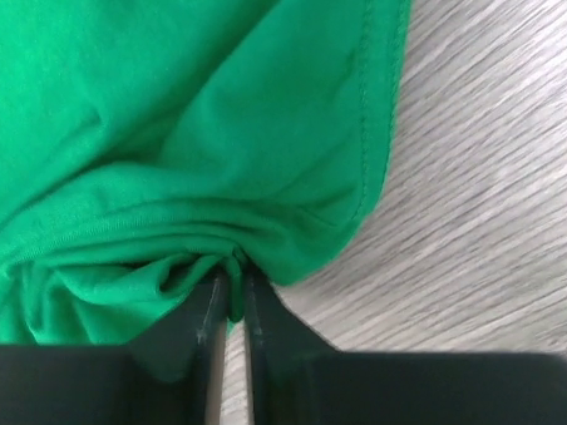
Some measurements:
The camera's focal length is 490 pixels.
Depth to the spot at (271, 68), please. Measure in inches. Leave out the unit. 4.8
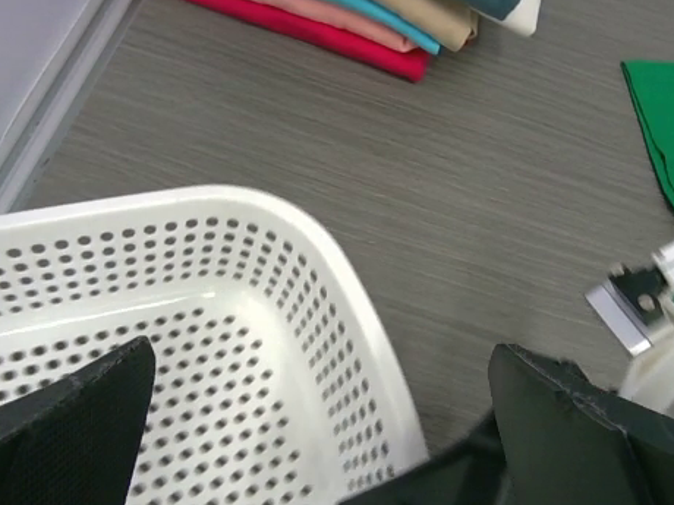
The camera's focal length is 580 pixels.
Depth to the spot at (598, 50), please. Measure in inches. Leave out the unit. 20.5
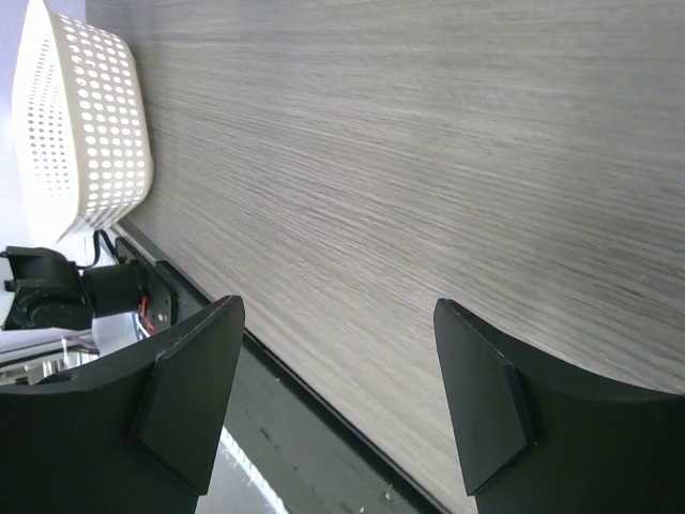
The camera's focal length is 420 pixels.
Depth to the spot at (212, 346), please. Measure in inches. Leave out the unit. 4.5
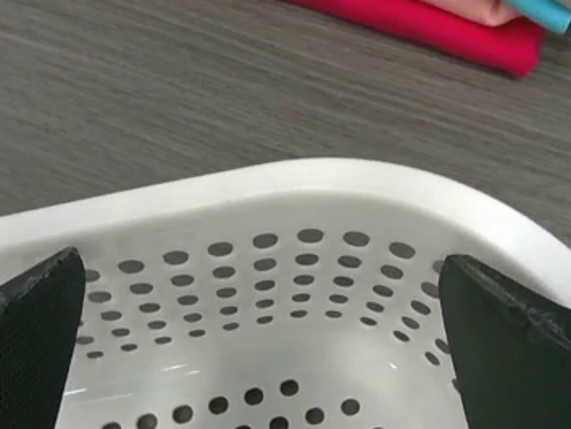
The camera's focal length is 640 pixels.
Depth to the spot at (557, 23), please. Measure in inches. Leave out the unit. 8.7
